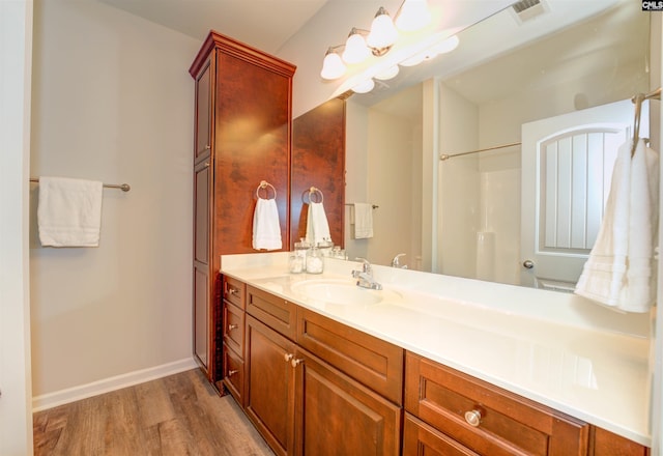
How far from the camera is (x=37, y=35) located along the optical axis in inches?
66.8

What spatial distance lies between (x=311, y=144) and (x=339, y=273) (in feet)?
3.01

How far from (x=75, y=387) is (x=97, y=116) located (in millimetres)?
1751

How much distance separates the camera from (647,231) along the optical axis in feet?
2.21

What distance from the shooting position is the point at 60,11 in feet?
5.79

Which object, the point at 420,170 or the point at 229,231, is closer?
the point at 420,170

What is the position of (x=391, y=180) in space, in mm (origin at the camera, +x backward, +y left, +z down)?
(-1499, -312, -247)

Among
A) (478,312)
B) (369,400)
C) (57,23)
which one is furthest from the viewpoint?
(57,23)

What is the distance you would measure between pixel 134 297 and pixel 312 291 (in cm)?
143

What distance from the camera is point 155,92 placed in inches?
81.9

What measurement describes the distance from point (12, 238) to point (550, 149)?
1.54m

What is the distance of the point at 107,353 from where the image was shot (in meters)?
1.94

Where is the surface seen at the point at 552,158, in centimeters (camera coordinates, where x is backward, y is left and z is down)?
(-95, -74, -23)

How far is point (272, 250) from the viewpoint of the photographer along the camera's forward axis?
2092mm

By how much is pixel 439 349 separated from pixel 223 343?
1.59m

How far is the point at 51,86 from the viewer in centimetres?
174

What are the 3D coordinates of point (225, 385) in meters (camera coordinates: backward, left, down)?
(-1.84, 0.68, 1.01)

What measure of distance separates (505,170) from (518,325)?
21.6 inches

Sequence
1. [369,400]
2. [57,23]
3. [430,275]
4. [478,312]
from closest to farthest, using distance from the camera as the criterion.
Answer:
[369,400] → [478,312] → [430,275] → [57,23]

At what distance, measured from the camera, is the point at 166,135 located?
6.95 feet

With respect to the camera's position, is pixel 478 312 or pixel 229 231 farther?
pixel 229 231

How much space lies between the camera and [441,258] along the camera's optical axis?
123 centimetres

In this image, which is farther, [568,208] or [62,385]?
[62,385]
